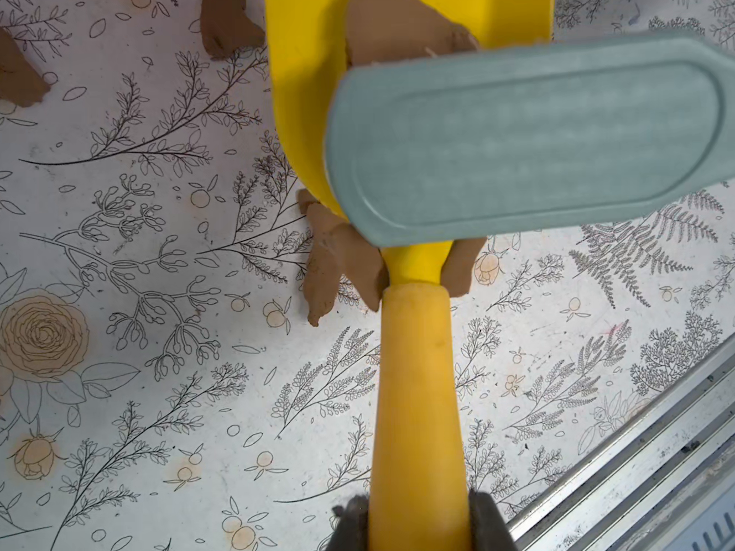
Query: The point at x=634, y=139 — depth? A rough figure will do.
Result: 7 centimetres
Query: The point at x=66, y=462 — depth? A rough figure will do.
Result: 20 centimetres
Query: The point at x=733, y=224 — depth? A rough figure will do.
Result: 24 centimetres
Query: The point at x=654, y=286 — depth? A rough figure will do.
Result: 24 centimetres
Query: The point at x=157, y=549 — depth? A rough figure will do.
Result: 21 centimetres
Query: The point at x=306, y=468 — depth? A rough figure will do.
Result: 21 centimetres
